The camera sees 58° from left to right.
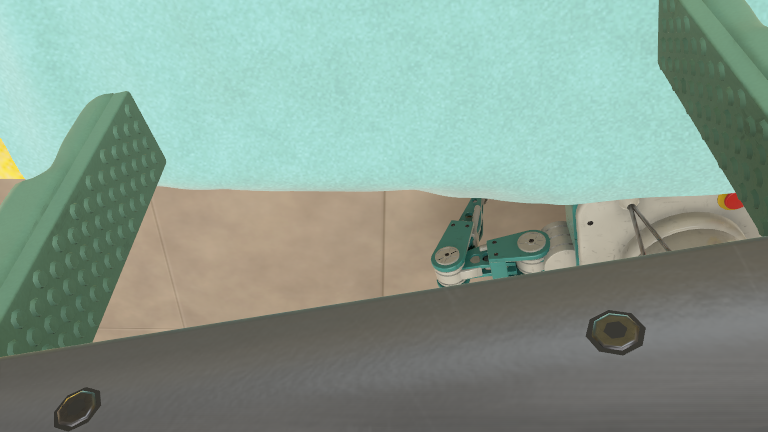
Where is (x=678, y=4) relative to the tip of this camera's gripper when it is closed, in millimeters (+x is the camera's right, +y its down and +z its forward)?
(52, -8, -24)

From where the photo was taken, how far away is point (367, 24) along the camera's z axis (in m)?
0.32

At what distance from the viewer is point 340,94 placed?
34.1cm

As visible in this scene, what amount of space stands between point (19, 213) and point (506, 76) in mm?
251

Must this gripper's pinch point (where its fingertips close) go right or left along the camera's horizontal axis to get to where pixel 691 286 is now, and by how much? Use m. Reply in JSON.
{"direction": "right", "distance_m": 0.026}

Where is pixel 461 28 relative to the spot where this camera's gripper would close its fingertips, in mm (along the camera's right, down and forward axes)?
(34, -55, 166)

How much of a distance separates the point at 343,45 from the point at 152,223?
1.15 m

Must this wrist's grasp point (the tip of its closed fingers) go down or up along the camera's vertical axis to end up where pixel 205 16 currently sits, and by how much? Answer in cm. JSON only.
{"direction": "up", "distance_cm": 5.9}

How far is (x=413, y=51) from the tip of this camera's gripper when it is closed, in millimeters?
182

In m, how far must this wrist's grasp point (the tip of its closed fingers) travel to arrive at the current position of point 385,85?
0.19

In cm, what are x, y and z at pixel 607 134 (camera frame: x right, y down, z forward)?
(11.3, -4.1, 35.2)

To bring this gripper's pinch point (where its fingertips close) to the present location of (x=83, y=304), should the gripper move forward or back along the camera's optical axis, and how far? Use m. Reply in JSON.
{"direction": "back", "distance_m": 0.029}

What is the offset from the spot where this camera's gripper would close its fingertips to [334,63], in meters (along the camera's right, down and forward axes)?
(-0.024, -0.042, 0.180)

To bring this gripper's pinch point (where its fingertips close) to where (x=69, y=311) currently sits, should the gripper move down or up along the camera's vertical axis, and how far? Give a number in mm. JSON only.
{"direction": "down", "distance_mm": 46}

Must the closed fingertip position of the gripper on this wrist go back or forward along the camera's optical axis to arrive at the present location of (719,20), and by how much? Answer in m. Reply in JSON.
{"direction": "back", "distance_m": 0.033}

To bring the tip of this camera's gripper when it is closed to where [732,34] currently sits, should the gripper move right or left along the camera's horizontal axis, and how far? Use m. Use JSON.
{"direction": "right", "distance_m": 0.055}

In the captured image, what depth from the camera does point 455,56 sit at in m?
0.33

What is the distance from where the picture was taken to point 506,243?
111.7cm

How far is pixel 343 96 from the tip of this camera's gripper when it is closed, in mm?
195

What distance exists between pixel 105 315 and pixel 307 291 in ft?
1.52
